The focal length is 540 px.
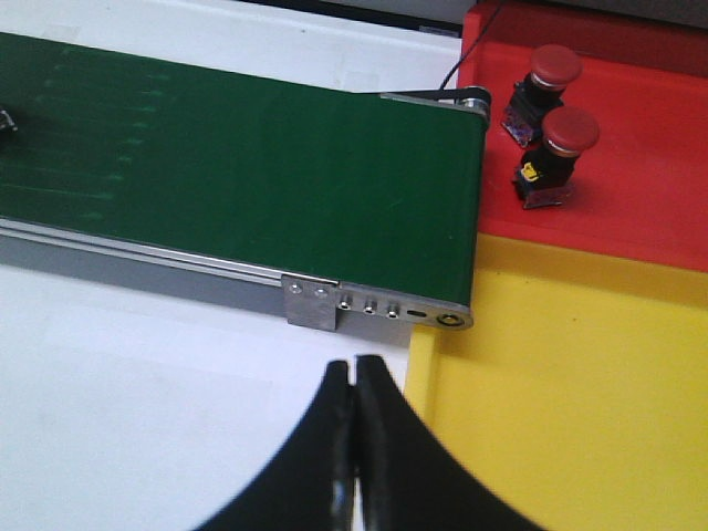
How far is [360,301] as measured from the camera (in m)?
0.320

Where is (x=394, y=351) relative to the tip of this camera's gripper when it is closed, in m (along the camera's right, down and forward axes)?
(0.027, 0.035, 0.255)

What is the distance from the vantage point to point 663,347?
14.86 inches

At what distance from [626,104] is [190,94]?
377 millimetres

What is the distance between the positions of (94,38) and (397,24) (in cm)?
28.2

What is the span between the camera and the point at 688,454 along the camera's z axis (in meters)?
0.343

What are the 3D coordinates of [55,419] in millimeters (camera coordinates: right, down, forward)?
(-182, 103, 339)

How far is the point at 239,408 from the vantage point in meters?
0.347

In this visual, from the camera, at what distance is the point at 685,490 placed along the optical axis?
33.2 cm

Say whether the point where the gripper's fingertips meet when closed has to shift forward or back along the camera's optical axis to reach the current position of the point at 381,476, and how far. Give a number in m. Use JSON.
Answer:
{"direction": "back", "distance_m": 0.043}

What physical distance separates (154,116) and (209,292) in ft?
0.410

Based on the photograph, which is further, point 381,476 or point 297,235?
point 297,235

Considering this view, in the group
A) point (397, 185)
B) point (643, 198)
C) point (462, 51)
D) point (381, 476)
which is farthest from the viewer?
point (462, 51)

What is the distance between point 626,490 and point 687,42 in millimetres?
390

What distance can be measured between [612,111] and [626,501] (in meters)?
0.325

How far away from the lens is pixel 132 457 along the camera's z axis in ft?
1.082

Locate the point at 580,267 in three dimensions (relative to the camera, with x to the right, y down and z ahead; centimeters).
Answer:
(16.3, 1.0, 38.8)

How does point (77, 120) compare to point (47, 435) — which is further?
point (77, 120)

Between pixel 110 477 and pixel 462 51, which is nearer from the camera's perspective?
pixel 110 477

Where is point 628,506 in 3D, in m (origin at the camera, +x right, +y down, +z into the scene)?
(0.166, 0.151, 0.327)

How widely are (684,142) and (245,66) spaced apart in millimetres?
390

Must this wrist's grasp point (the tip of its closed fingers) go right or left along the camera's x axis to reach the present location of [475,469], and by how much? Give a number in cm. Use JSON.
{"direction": "right", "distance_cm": 7.3}

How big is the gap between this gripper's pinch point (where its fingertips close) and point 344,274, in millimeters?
202

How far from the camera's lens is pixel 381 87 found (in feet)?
1.610

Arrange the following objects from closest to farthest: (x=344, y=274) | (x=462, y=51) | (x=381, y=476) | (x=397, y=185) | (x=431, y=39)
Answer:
(x=381, y=476) → (x=344, y=274) → (x=397, y=185) → (x=462, y=51) → (x=431, y=39)

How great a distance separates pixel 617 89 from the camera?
50.2cm

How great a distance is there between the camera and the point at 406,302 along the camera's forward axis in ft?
1.029
